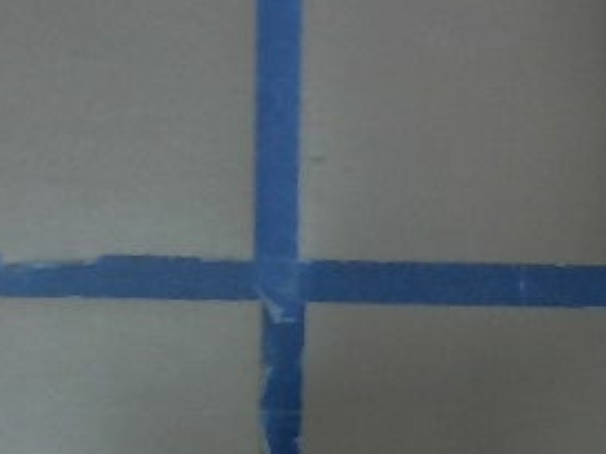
measured depth of point x=109, y=155	0.235 metres
point x=42, y=344 distance from point x=582, y=20	0.142 metres
point x=582, y=20 camera depth	0.229 metres
viewer distance to point x=42, y=344	0.238 metres
camera-to-point x=203, y=111 distance	0.233 metres
point x=285, y=309 depth (from camera)	0.235 metres
point x=589, y=146 camera depth	0.230 metres
